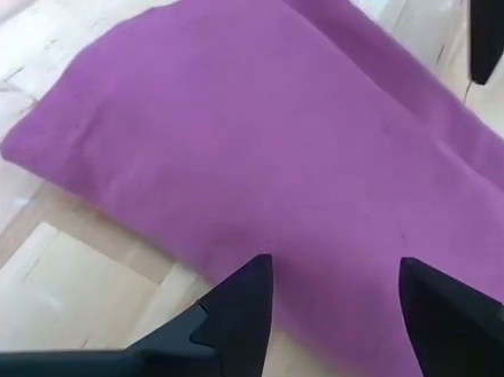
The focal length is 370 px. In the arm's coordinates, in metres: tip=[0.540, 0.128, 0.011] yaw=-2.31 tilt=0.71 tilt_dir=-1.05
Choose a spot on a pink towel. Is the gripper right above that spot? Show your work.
Pink towel: pixel (227, 124)
Spot straight below the gripper: (319, 278)
Offset right in the picture: about -0.034 m
Offset up in the picture: about 0.054 m
Picture right, in the arm's axes = (cos(yaw), sin(yaw)) = (cos(-2.31), sin(-2.31)) = (-0.674, -0.739)
Picture up, in the arm's axes = (-sin(yaw), cos(yaw)) = (0.739, -0.674)
Move = offset right * picture right + offset up * picture up = -0.034 * (-0.674, -0.739) + 0.054 * (0.739, -0.674) = (0.063, -0.011) m
Goal = tip + move = (0.540, 0.128) + (0.063, -0.011) = (0.603, 0.117) m
Length of the move = sqrt(0.063^2 + (-0.011)^2) = 0.064 m
Lined up (within 0.02 m)? 0.064 >= 0.02, so no
